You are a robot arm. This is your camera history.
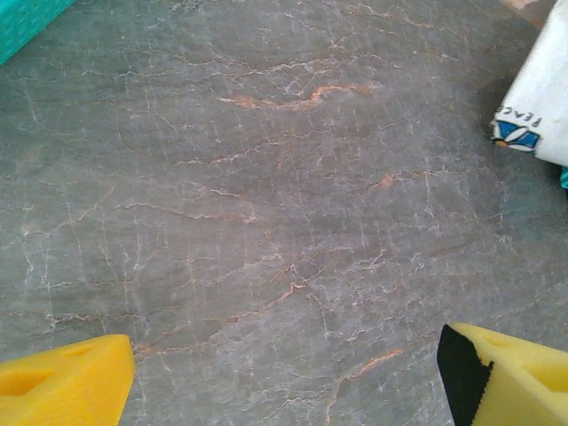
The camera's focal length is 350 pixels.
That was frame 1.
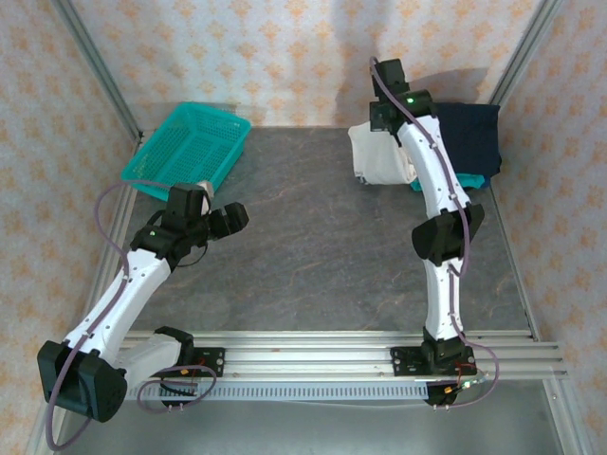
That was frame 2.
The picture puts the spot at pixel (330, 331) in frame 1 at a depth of 30 cm.
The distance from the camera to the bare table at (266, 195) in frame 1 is 30 cm.
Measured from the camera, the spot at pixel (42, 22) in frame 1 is 23 cm away.
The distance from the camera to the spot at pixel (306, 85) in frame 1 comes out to 33 cm.
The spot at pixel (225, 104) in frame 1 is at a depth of 29 cm.
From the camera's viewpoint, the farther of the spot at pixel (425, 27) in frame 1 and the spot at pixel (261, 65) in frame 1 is the spot at pixel (425, 27) in frame 1.
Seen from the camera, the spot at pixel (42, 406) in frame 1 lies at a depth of 6 cm.
